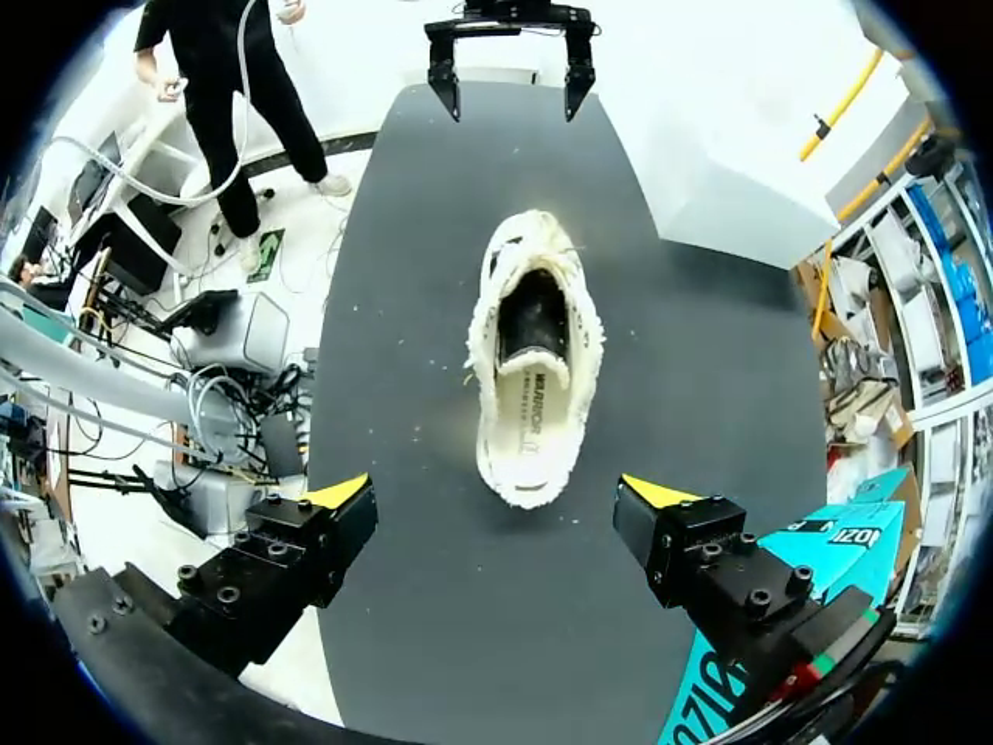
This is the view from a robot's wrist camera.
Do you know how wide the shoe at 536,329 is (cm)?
I'd estimate 8.6 centimetres.
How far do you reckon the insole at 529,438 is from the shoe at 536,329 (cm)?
About 8.7 centimetres, straight-line.
